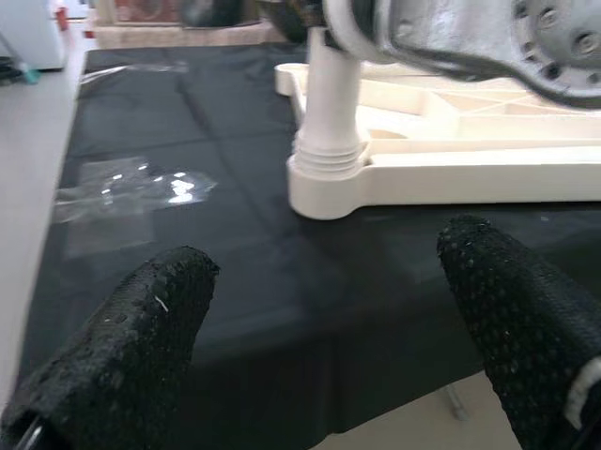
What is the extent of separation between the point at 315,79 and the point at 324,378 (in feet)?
0.582

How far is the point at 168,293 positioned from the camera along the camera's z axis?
7.5cm

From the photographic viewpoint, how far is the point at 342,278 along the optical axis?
0.236 metres

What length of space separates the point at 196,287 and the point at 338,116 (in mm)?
186

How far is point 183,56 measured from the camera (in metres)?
0.718

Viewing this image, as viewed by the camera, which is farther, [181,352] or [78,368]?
[181,352]

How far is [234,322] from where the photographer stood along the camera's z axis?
0.207 meters

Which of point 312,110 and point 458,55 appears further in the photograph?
point 312,110

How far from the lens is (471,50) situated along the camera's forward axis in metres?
0.143

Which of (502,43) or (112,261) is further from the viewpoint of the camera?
(112,261)

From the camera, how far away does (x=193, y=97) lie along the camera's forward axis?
0.520 metres

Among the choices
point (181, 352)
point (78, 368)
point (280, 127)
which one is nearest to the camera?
point (78, 368)

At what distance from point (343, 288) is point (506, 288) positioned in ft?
0.525

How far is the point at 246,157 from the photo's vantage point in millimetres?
376

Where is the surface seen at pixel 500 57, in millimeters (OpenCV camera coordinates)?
(73, -61, 141)

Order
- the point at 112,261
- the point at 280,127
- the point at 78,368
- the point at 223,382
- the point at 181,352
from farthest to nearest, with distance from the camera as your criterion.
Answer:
the point at 280,127 → the point at 112,261 → the point at 223,382 → the point at 181,352 → the point at 78,368

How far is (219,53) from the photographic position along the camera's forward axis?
2.481 ft

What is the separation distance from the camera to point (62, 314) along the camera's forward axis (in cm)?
20.5

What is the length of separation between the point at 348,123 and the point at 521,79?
122 mm

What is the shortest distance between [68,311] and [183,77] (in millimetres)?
481

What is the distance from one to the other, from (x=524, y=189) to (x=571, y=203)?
0.047 meters

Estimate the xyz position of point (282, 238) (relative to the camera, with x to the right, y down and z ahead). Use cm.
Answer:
(-1.2, 1.0, 26.8)

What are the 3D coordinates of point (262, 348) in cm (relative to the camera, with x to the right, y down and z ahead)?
(-1.9, 6.5, 20.4)
